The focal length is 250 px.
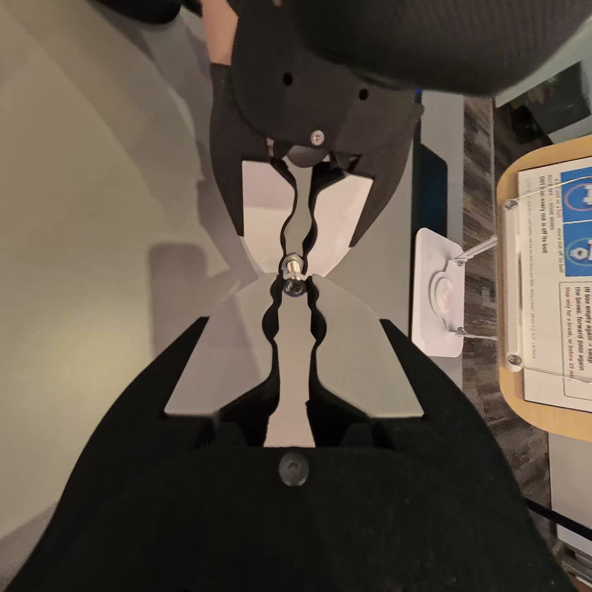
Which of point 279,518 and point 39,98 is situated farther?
point 39,98

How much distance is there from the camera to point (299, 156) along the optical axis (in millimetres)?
138

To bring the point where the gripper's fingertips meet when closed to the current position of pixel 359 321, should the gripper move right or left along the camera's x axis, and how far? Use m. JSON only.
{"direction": "right", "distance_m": 0.025}

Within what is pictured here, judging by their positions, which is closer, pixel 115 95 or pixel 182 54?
pixel 115 95

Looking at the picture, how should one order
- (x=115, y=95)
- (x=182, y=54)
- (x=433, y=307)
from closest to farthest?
(x=115, y=95)
(x=182, y=54)
(x=433, y=307)

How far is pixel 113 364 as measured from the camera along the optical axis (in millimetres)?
206

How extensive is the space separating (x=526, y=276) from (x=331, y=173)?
0.314 metres

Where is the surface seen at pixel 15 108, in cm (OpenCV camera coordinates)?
(-20.8, -13.9, 18.4)

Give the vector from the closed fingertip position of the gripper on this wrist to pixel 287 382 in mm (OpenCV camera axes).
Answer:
(-9, 111, 146)

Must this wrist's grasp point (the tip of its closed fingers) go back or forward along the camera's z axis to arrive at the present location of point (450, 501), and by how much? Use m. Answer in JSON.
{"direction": "back", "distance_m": 0.098}

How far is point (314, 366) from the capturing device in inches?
2.96

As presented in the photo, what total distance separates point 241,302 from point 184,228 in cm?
17.6

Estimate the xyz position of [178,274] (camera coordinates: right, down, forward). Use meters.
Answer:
(-0.111, -0.021, 0.235)

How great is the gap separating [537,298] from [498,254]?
70 millimetres

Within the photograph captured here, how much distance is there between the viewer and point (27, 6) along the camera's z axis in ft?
0.624

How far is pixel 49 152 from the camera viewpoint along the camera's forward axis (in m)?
0.192

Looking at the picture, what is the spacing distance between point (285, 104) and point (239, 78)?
0.019 m

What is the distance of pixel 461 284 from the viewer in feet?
1.645

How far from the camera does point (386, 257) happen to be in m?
0.394

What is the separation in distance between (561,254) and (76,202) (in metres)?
0.491

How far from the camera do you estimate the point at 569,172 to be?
11.51 inches

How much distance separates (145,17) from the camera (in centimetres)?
22.7

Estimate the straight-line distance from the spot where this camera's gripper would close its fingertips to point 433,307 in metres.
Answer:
0.388

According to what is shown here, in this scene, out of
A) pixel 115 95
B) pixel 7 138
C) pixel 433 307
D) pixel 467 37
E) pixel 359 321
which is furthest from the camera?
pixel 433 307

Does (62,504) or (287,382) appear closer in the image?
(62,504)

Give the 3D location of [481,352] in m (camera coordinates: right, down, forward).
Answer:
(1.566, 0.476, 2.100)
